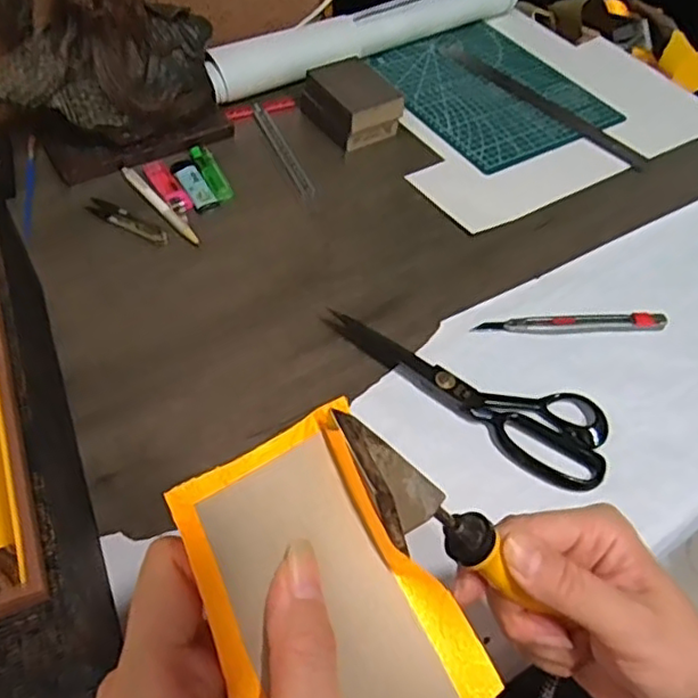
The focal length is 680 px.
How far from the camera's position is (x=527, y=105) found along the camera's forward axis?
0.820 m

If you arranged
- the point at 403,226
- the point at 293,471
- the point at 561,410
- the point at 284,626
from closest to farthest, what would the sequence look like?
the point at 284,626
the point at 293,471
the point at 561,410
the point at 403,226

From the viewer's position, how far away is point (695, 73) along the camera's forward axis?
1.066 metres

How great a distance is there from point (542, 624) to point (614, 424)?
0.281 meters

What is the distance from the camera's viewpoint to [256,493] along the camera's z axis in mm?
217

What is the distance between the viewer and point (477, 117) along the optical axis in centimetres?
80.0

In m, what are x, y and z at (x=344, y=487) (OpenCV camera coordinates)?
(-0.002, 0.049, 0.240)

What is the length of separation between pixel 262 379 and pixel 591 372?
0.878 ft

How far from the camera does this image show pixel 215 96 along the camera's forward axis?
77.6cm

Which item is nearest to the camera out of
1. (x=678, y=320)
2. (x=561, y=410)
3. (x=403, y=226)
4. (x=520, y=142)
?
(x=561, y=410)

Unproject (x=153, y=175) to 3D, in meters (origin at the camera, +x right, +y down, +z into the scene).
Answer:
(-0.203, -0.179, 0.705)

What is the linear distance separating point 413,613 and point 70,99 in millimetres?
618

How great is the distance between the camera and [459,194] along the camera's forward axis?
0.710 meters

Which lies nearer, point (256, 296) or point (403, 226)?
point (256, 296)

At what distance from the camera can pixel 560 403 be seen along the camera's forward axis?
1.781ft

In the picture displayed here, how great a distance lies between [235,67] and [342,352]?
1.551 ft

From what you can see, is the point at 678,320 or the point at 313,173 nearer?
the point at 678,320

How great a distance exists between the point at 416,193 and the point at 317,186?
0.103m

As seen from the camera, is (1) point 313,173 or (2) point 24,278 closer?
(2) point 24,278

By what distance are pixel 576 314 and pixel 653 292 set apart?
0.274ft

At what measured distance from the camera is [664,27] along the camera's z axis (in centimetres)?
107.6

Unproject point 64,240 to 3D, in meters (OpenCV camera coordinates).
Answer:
(-0.270, -0.103, 0.646)

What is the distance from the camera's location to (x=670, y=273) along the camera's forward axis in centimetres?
64.1
